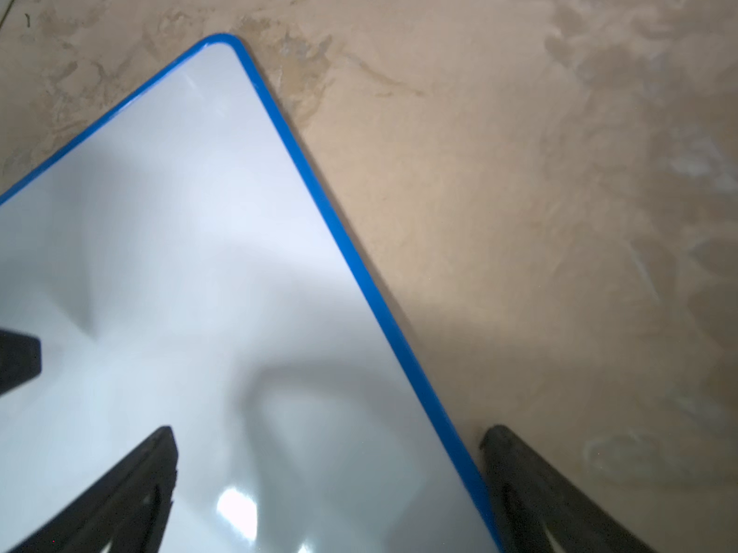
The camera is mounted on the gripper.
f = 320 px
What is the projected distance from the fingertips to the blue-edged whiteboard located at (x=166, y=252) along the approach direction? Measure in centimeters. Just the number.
7.7
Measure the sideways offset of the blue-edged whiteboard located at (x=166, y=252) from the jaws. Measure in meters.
0.082 to the left
